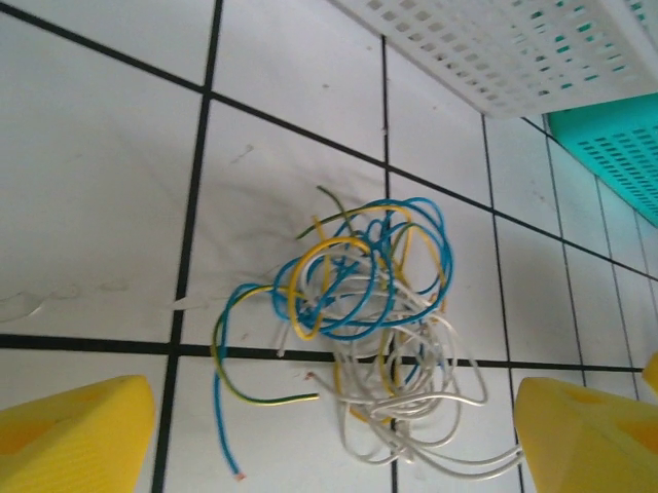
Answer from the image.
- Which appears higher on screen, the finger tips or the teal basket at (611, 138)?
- The teal basket at (611, 138) is higher in the frame.
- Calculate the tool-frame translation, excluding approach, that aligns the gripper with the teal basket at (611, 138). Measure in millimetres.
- 234 mm right and 6 mm up.
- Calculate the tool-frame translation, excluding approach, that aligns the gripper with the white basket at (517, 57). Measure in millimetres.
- 102 mm right and 68 mm up.
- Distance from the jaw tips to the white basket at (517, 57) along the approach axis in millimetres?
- That'd be 176 mm.
